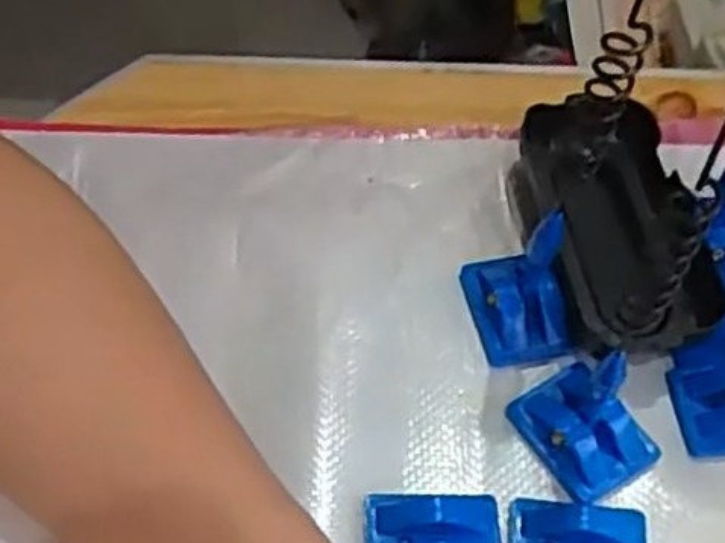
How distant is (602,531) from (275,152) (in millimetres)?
201

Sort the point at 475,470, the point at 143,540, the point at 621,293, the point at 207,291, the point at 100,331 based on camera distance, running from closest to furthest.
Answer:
the point at 143,540, the point at 100,331, the point at 475,470, the point at 207,291, the point at 621,293

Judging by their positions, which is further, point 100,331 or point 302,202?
point 302,202

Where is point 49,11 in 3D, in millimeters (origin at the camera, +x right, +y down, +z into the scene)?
(-552, -455, 1780)

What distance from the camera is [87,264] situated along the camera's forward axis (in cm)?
32.2

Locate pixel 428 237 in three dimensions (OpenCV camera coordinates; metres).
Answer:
(0.025, -0.013, 0.394)

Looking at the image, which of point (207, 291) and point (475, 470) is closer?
point (475, 470)

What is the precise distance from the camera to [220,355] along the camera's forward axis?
0.36 m

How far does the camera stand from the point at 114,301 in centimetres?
31.5

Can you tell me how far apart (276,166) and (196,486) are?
17.5 cm

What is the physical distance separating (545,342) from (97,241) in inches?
6.42

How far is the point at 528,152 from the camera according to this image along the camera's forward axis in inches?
16.39

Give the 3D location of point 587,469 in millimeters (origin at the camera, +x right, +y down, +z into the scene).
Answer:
(76, 67, 338)

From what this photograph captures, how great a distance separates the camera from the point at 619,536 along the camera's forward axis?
0.32 metres

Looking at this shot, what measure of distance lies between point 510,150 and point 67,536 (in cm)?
23.8

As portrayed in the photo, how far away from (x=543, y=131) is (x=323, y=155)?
0.09 m

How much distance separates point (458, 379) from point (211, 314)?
0.309 feet

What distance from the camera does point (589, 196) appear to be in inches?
16.61

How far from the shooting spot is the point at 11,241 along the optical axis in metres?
0.32

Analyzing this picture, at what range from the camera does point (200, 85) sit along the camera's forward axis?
1.447ft

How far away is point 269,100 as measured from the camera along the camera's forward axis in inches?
17.20

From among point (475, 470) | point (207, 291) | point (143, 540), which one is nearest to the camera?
point (143, 540)

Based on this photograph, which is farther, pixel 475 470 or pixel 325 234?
pixel 325 234
